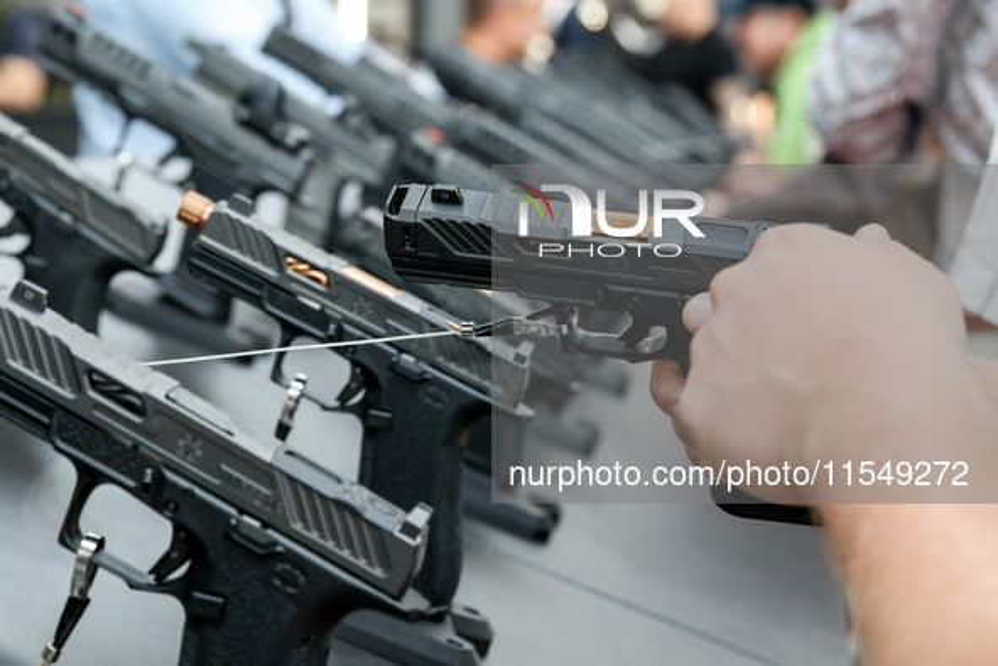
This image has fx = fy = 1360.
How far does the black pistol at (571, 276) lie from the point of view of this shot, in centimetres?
roughly 51.0 centimetres

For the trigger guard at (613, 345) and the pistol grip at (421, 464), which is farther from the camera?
the pistol grip

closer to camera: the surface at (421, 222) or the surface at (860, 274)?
the surface at (860, 274)

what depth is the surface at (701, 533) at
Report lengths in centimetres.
roughly 80.0 centimetres

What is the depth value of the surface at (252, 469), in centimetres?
roughly 54.0 centimetres

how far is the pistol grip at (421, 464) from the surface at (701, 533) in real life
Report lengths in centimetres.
roughly 20.3 centimetres

